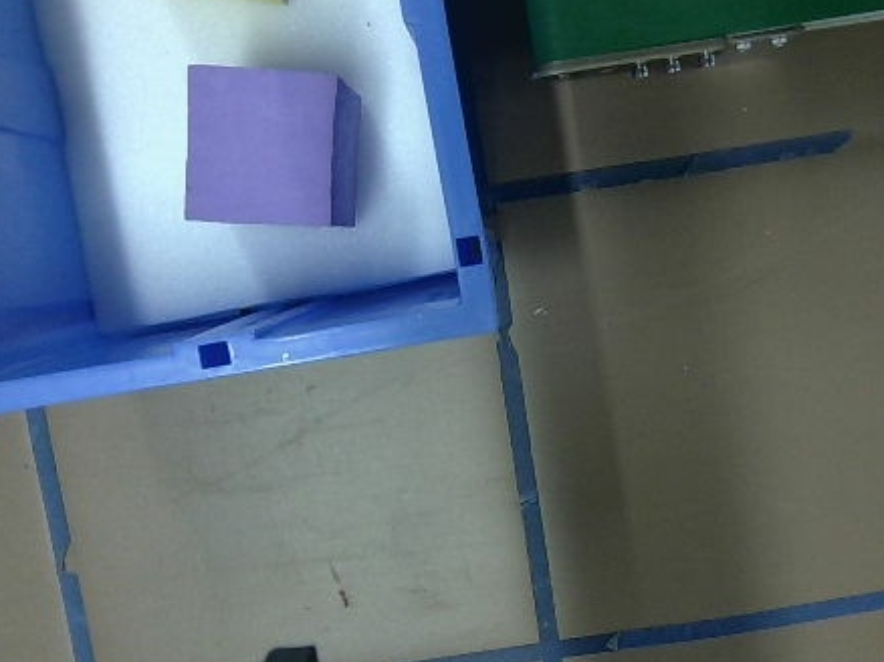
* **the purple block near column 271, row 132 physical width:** 6.6 cm
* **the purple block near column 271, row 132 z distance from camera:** 36.4 cm
